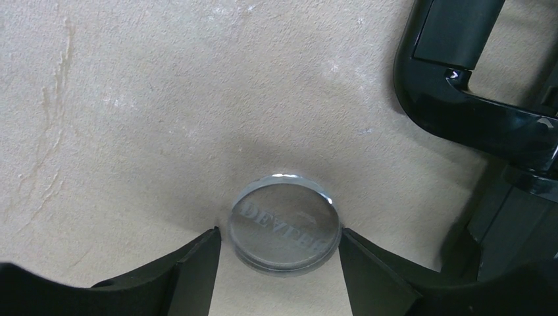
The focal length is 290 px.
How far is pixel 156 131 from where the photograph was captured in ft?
0.434

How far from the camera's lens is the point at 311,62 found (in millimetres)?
120

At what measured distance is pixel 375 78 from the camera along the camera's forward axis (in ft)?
0.399

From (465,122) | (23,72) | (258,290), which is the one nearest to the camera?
(465,122)

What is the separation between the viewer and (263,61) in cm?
12.0

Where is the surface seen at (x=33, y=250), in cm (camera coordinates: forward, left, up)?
(16.0, 14.2, -5.0)

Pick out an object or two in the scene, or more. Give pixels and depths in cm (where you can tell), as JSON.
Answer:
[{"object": "clear round dealer button", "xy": [284, 223]}, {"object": "case handle", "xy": [474, 119], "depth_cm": 10.0}]

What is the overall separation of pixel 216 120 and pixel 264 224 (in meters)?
0.059

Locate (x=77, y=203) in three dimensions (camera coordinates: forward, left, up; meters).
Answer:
(0.148, 0.108, -0.022)

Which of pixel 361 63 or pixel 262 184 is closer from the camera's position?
pixel 361 63

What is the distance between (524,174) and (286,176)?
92 millimetres

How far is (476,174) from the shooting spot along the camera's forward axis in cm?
13.8

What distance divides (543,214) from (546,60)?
64 millimetres

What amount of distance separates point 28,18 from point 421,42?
15.4 cm

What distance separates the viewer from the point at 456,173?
0.138 meters

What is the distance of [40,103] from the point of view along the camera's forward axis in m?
0.128

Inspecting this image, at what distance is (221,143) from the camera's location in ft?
0.440

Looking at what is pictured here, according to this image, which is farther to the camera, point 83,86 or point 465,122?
point 83,86
